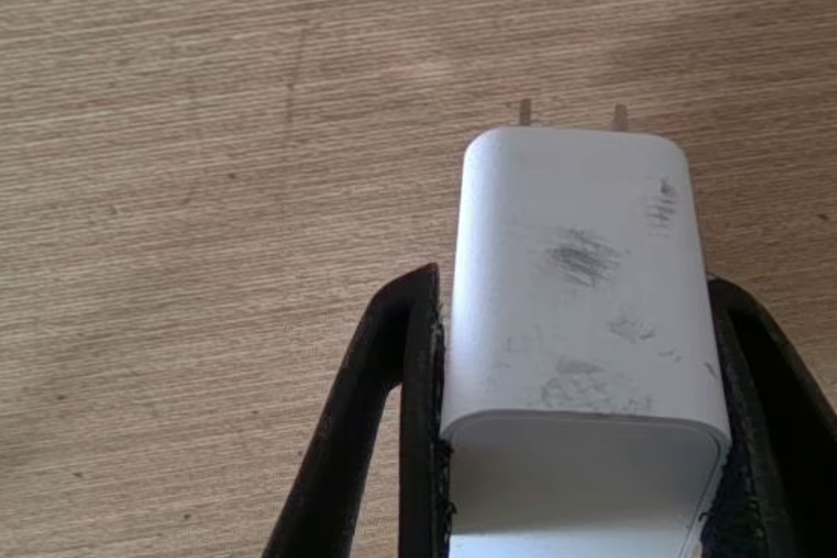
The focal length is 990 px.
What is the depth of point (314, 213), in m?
0.147
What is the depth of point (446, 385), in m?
0.110
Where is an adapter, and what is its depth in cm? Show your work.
Location: (575, 273)
Endpoints: (443, 396), (724, 396)
Size in the image = 724 - 443 = 281 px
Real size ≈ 3.0 cm
Depth = focal length × real size / size in the image = 990 × 3.0 / 281 = 10.6 cm
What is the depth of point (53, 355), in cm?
15.3
